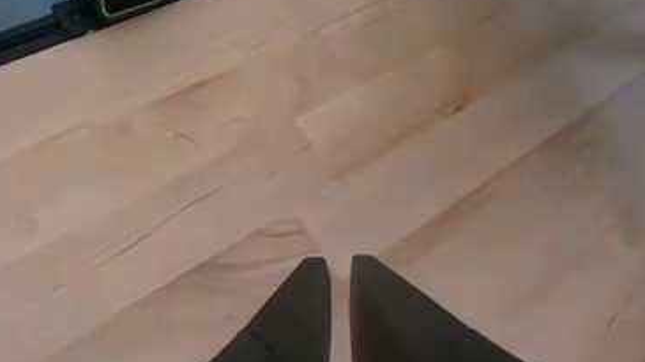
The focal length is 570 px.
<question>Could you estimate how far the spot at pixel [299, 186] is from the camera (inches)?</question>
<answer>About 12.7 inches</answer>
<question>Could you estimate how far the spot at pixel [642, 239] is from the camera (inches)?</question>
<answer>About 14.8 inches</answer>
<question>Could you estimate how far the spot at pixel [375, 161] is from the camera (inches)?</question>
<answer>About 13.5 inches</answer>
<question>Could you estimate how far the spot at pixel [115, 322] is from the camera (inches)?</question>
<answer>About 10.4 inches</answer>
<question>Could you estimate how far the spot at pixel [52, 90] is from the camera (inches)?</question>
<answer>About 11.9 inches</answer>
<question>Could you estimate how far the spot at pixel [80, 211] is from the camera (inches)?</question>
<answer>About 11.0 inches</answer>
